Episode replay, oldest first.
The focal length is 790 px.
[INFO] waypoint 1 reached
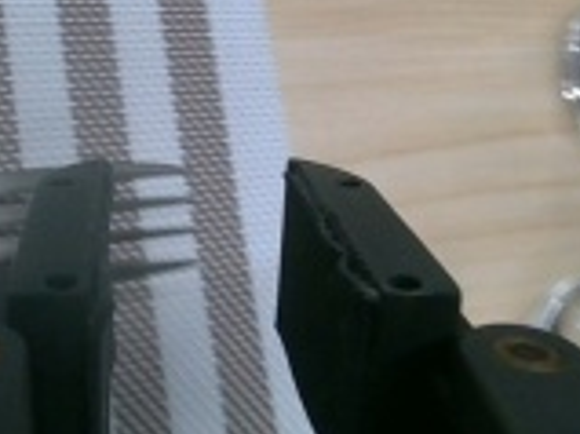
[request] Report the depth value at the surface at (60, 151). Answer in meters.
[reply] 0.150 meters
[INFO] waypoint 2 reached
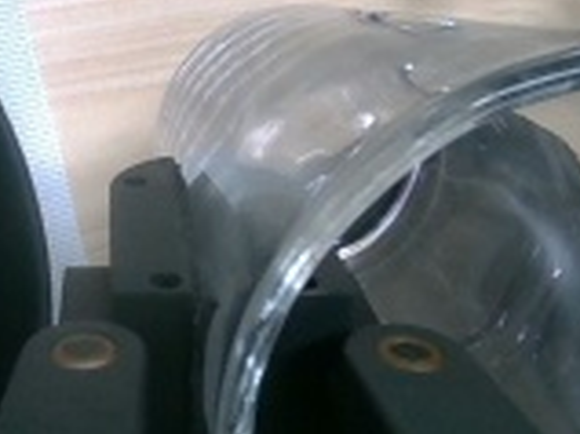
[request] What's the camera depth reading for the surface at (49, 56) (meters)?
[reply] 0.214 meters
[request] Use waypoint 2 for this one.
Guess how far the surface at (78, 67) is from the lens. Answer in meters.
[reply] 0.220 meters
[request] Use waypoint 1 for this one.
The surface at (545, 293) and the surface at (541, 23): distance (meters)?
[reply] 0.072 meters
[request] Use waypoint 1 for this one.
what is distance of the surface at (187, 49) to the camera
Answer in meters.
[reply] 0.169 meters
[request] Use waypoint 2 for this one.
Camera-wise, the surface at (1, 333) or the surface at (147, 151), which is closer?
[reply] the surface at (1, 333)
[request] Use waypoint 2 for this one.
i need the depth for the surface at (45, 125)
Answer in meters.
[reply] 0.213 meters
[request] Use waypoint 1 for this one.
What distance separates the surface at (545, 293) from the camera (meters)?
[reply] 0.212 meters
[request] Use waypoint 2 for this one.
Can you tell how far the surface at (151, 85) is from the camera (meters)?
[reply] 0.235 meters
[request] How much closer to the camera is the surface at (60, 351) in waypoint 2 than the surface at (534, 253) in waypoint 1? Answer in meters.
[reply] 0.139 meters
